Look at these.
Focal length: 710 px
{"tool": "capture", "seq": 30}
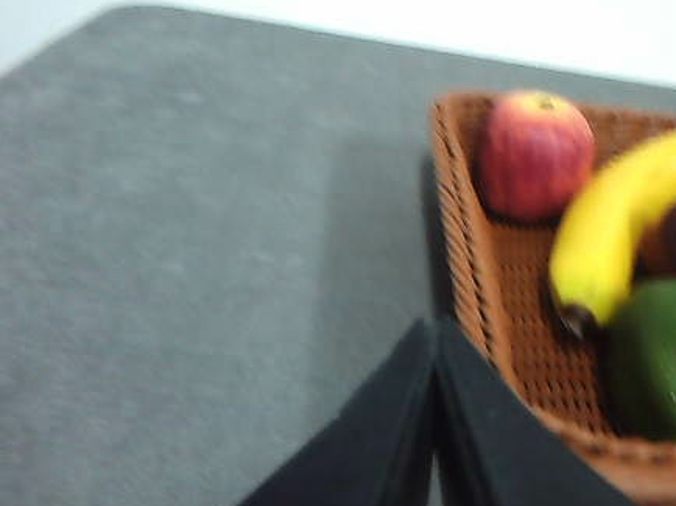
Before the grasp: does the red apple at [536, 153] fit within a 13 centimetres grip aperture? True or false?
true
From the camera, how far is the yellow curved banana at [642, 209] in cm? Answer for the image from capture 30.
approx. 39.0 centimetres
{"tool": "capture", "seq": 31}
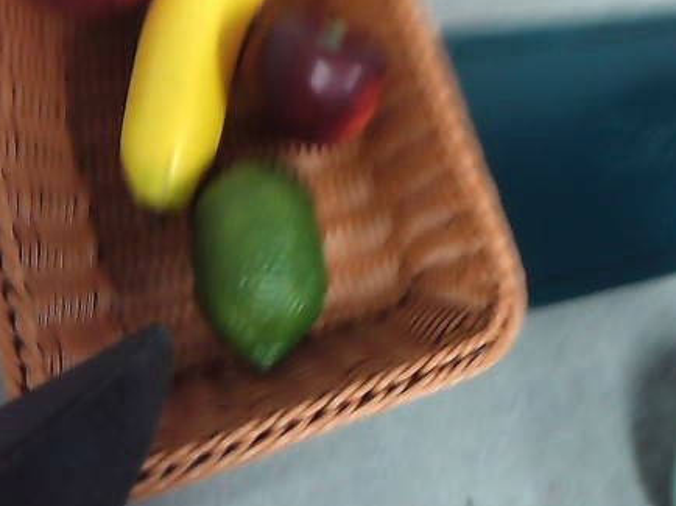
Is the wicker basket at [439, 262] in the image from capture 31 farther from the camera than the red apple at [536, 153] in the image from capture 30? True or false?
false
